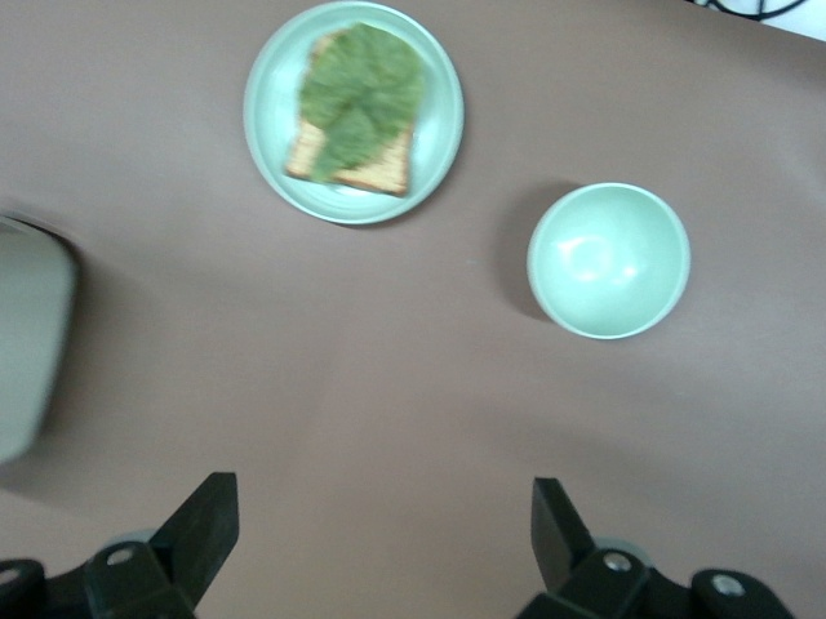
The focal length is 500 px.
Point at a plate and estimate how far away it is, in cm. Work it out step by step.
Pixel: (271, 97)
Opposite edges: (244, 112), (463, 112)
Size in pixels = 463 - 244 = 219 px
True size ~ 20.2 cm
Depth = focal length * true size / size in pixels = 500 * 20.2 / 219 = 46.1 cm
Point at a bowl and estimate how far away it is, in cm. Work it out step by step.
Pixel: (609, 252)
Opposite edges: (528, 261), (689, 261)
Size in pixels = 689 - 528 = 161 px
True size ~ 13.8 cm
Depth = focal length * true size / size in pixels = 500 * 13.8 / 161 = 42.9 cm
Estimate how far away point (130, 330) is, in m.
0.52
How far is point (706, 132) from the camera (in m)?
0.47
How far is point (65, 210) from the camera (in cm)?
50.6
